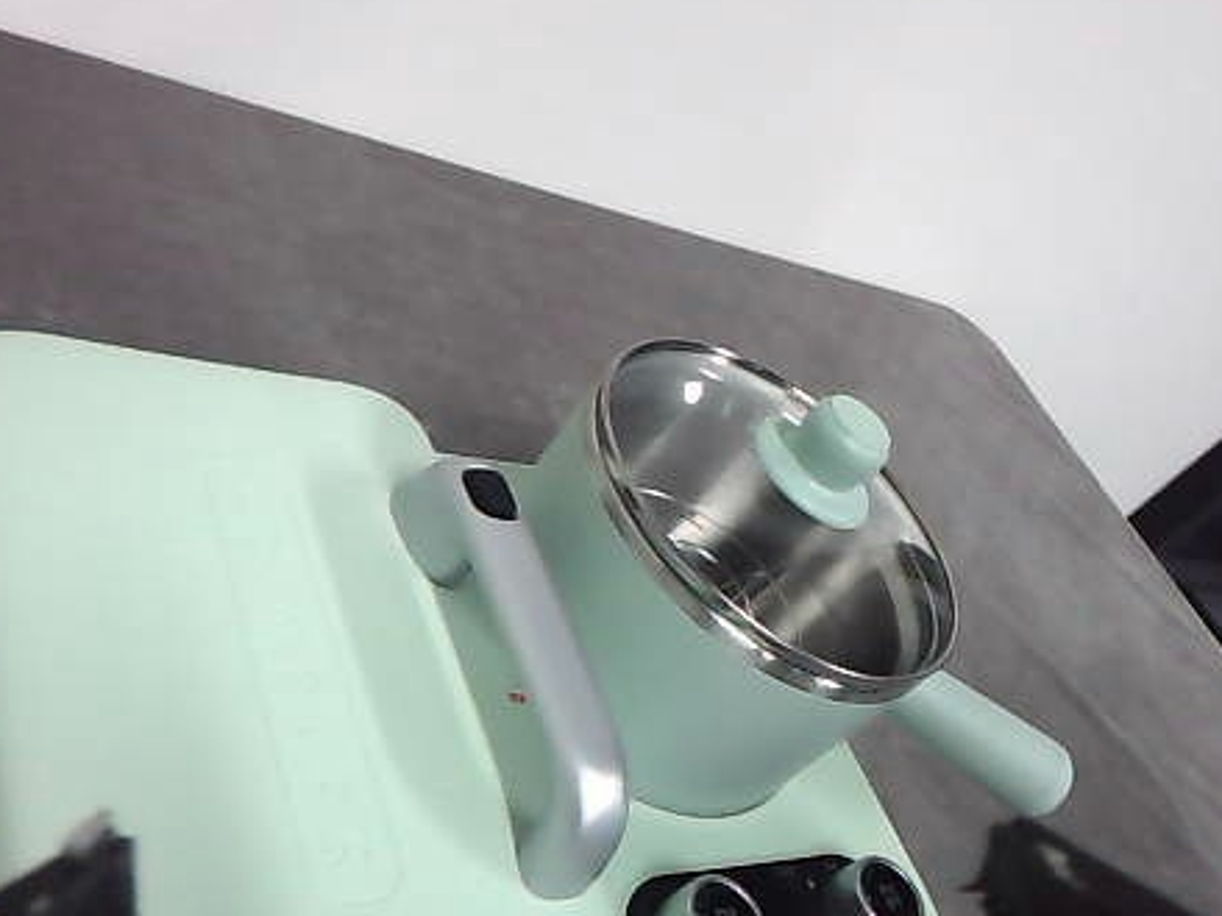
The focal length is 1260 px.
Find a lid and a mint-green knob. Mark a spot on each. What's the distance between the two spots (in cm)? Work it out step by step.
Lid: pixel (750, 483), depth: about 43.6 cm
Mint-green knob: pixel (825, 455), depth: about 42.2 cm
Gap across the image: about 2.4 cm
Depth gap = 43.6 - 42.2 = 1.4 cm
Straight-line distance = sqrt(gap across the image^2 + depth gap^2) = sqrt(2.4^2 + 1.4^2) = 2.8 cm
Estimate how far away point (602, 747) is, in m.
0.347
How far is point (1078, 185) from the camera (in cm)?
104.9
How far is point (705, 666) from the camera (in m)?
0.396
